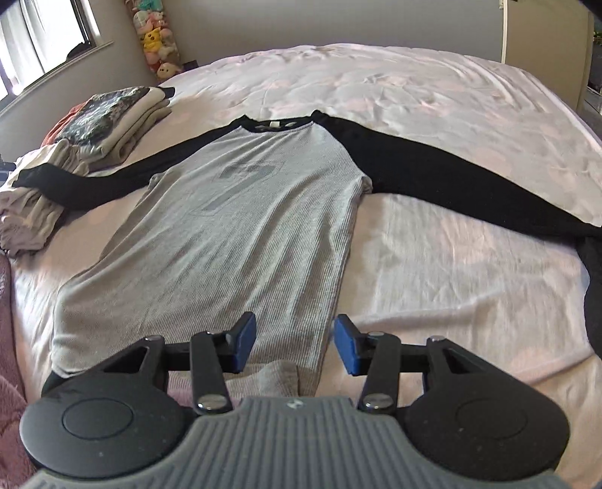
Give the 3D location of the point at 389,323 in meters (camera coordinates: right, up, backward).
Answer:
(0.078, -0.069, -0.233)

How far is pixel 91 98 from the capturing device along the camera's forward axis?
627 mm

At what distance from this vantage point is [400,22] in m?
1.280

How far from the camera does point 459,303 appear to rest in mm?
234

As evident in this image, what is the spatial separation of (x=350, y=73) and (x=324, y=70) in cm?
9.0

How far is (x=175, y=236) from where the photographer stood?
356 mm

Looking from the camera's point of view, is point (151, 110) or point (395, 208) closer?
point (395, 208)

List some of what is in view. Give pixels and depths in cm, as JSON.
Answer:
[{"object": "bed", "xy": [433, 263], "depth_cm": 27.0}]

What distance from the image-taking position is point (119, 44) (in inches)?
54.77

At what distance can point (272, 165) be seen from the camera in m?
0.420

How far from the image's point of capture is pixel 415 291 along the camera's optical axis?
25.3 cm

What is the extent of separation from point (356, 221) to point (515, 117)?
0.493 meters

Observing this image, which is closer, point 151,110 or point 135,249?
point 135,249

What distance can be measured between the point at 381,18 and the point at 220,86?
1.319 metres

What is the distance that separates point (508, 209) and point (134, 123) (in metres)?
0.816

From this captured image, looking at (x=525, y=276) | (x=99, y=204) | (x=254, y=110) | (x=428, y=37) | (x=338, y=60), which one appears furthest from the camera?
(x=428, y=37)

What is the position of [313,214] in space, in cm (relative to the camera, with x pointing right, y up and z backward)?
(1.5, 3.6, -33.5)

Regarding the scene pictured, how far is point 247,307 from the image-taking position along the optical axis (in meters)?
0.269
